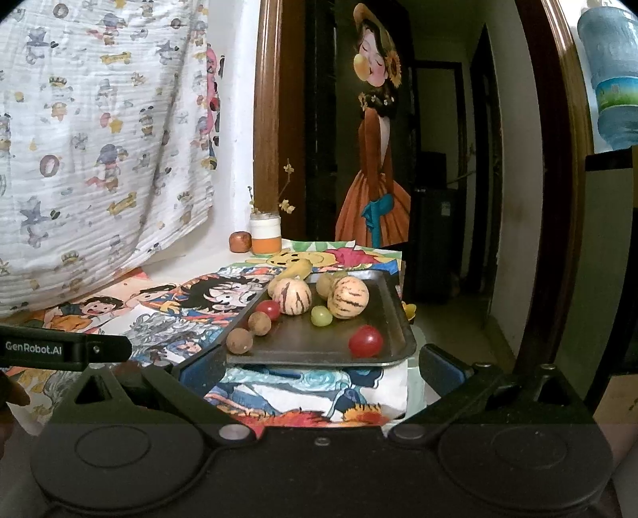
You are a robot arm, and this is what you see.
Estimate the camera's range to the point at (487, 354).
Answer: About 140.1 cm.
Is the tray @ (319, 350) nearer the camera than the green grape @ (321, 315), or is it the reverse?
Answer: The tray.
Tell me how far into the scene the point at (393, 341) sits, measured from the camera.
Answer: About 29.7 cm.
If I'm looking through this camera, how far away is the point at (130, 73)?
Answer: About 37.7 cm.
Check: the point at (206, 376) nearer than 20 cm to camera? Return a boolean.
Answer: True
